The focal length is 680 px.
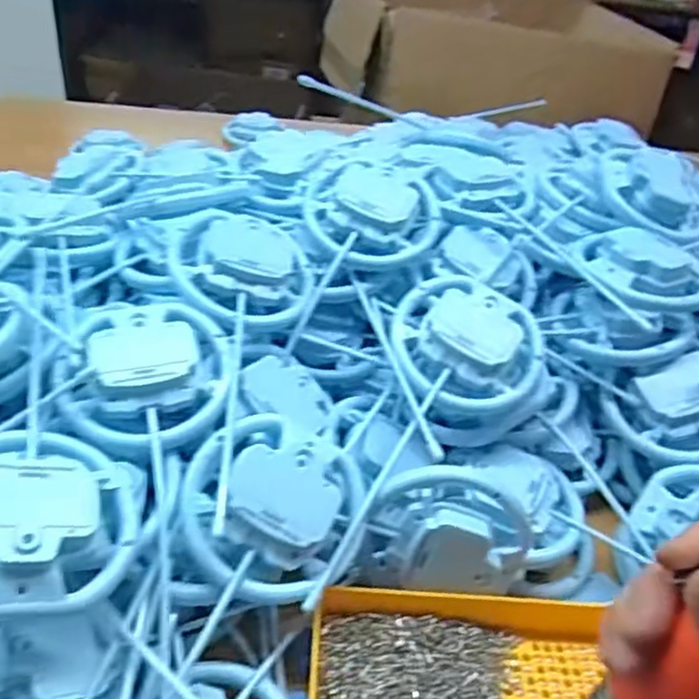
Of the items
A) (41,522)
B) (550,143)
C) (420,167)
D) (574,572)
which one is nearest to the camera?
(41,522)

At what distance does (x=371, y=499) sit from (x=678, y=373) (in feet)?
0.837

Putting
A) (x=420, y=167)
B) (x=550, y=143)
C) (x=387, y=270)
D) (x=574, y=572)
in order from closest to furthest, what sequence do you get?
(x=574, y=572) < (x=387, y=270) < (x=420, y=167) < (x=550, y=143)

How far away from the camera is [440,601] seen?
0.401 meters

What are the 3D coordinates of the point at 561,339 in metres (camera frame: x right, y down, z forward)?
(0.165, -0.007, 0.526)

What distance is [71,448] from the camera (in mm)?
363

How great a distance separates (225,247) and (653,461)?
34.7 cm

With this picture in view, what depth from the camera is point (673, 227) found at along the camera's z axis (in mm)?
553

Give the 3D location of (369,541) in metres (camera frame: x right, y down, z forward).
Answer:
(0.013, 0.120, 0.422)

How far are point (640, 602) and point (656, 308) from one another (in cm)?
29.1

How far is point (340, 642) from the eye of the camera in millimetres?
382

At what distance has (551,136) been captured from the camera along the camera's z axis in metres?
0.875

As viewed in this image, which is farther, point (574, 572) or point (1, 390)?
point (574, 572)

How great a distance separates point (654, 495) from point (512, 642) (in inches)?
5.66

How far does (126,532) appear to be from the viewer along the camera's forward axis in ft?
1.133

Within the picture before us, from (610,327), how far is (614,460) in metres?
0.104

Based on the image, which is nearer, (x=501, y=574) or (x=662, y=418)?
(x=501, y=574)

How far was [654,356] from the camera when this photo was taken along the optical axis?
1.621 feet

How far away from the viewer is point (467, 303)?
0.461m

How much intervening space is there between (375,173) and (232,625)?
1.094 ft

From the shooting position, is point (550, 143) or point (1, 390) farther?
point (550, 143)

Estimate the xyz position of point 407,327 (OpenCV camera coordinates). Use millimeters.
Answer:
(39, -15, 461)

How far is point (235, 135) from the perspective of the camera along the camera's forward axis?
1063 mm
